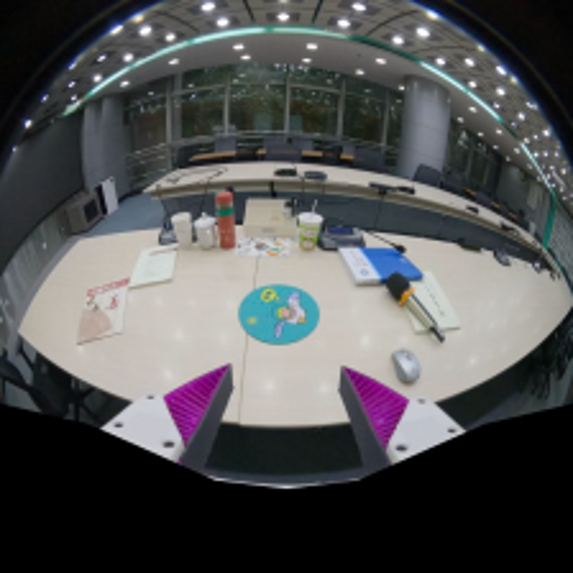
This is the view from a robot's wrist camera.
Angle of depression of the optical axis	41 degrees
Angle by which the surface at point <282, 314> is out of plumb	89 degrees
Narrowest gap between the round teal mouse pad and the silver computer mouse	22 cm
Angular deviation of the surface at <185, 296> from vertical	90 degrees
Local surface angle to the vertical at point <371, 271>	89 degrees
